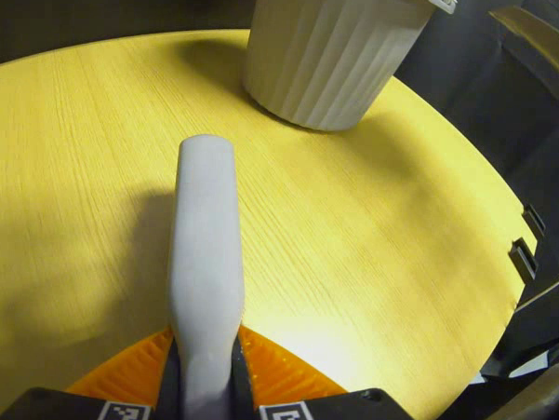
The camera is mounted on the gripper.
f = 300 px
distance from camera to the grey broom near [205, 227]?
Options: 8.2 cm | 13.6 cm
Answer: 13.6 cm
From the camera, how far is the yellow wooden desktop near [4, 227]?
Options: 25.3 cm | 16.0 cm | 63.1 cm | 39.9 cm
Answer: 16.0 cm
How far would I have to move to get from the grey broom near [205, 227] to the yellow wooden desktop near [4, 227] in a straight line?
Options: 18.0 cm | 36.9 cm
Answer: 18.0 cm
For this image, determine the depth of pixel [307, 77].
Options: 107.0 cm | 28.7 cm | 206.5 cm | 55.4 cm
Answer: 28.7 cm
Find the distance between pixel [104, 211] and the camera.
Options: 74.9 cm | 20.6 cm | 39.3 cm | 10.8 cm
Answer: 20.6 cm
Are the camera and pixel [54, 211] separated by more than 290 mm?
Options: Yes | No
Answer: No
